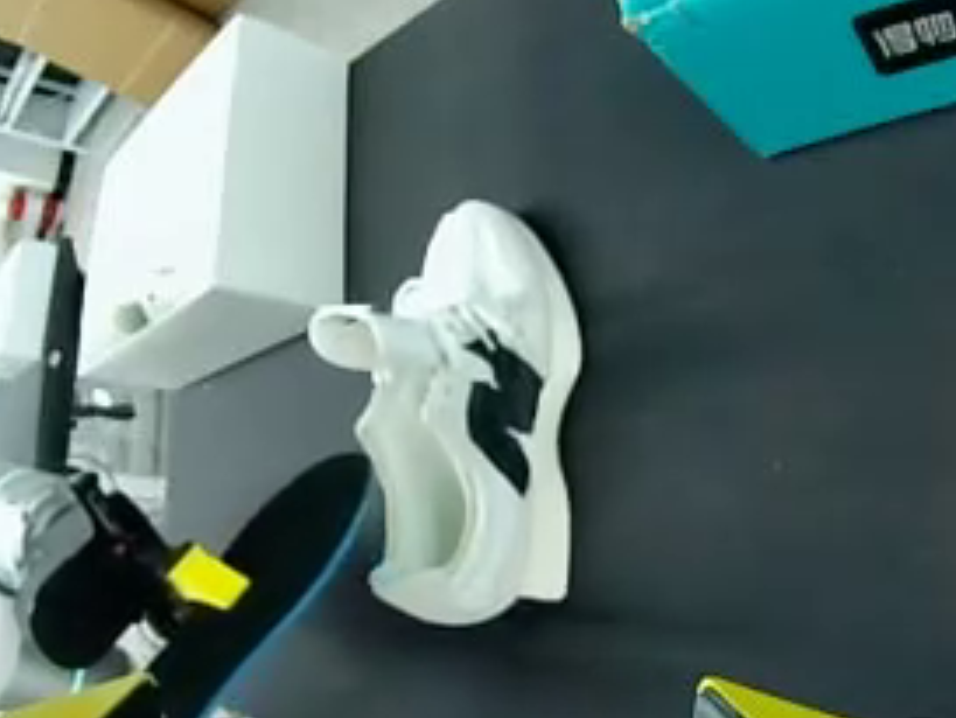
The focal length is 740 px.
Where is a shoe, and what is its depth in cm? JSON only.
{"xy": [463, 429], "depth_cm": 43.2}
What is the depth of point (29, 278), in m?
1.64
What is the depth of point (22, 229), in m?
4.68
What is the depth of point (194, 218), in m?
0.76
